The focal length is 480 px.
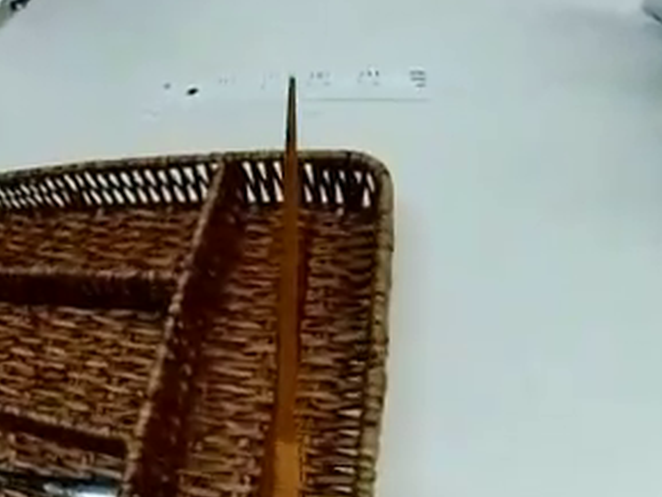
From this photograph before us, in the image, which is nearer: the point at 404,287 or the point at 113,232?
the point at 404,287

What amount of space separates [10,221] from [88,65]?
10.24 inches

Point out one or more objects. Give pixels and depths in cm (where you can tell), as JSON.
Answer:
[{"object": "thin stick", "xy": [285, 324]}, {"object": "basket", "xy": [5, 475], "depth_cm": 20.4}]

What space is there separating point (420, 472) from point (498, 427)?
0.147ft

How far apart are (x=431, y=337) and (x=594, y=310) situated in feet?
0.33

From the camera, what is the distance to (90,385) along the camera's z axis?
0.24 meters

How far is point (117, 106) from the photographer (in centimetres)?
42.2

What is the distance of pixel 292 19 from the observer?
1.620ft

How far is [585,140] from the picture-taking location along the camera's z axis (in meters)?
0.34

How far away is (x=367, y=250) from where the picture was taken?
0.913 feet

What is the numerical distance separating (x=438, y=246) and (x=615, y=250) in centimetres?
11.9

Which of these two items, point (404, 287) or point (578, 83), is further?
point (578, 83)

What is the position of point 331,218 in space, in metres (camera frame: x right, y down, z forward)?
(0.000, -0.018, 0.294)

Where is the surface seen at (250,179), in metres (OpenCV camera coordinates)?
(-0.047, -0.042, 0.285)

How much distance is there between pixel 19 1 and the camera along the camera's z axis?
331.5cm

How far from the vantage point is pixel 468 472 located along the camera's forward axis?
0.20 metres

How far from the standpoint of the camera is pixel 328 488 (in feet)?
0.65

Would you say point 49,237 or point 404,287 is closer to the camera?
point 404,287
